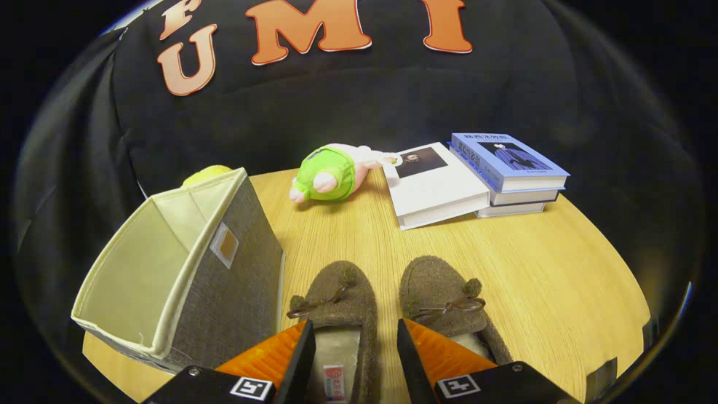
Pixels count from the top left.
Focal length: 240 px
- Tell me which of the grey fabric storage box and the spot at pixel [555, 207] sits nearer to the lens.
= grey fabric storage box
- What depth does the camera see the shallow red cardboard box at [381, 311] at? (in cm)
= Shallow red cardboard box not visible.
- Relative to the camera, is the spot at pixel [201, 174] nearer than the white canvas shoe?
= No white canvas shoe visible.
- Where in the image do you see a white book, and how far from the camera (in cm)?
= [433, 185], 40.5 centimeters
